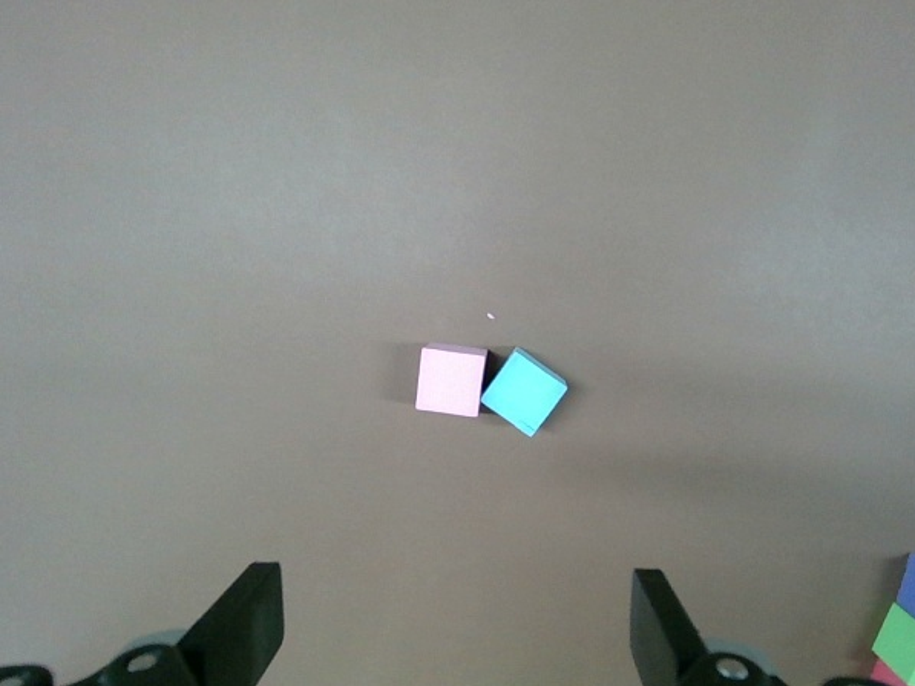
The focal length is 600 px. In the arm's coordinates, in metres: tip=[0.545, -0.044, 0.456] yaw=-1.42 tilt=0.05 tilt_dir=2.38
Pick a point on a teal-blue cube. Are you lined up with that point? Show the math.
Teal-blue cube: at (526, 391)
Going straight down, the gripper lands at: (502, 388)
Error right in the picture ≈ 0.022 m
Error up in the picture ≈ -0.002 m
Picture right, in the arm's axes = (cos(yaw), sin(yaw)) = (cos(-1.42), sin(-1.42)) = (0.150, -0.989)
Picture up, in the arm's axes = (-sin(yaw), cos(yaw)) = (0.989, 0.150)
Move = error right · picture right + error up · picture up = 0.022 · (0.150, -0.989) + (-0.002) · (0.989, 0.150) = (0.001, -0.022) m
Goal = tip + move = (0.545, -0.044) + (0.001, -0.022) = (0.546, -0.066) m
Distance to move = √(0.001² + (-0.022)²) = 0.022 m
Lined up (within 0.02 m)? 0.022 ≥ 0.02, so no
